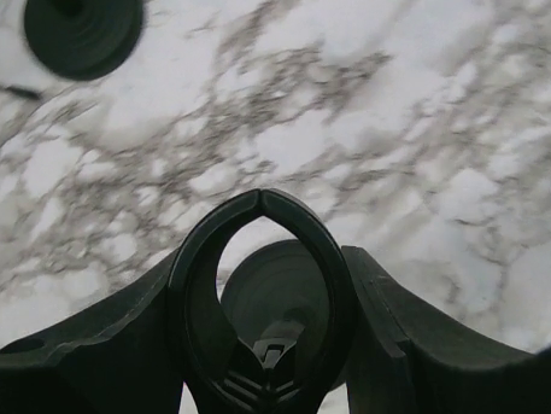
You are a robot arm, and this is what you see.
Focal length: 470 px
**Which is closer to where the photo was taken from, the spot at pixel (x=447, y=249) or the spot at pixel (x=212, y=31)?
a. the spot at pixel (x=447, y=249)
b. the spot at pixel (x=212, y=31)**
a

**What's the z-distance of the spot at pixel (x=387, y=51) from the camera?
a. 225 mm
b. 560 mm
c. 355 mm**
c

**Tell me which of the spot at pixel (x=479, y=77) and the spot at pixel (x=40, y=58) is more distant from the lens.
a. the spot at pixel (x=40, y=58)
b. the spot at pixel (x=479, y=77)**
a

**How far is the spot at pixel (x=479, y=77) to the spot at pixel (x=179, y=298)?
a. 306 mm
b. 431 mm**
a

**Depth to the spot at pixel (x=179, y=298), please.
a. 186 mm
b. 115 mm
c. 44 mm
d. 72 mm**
b

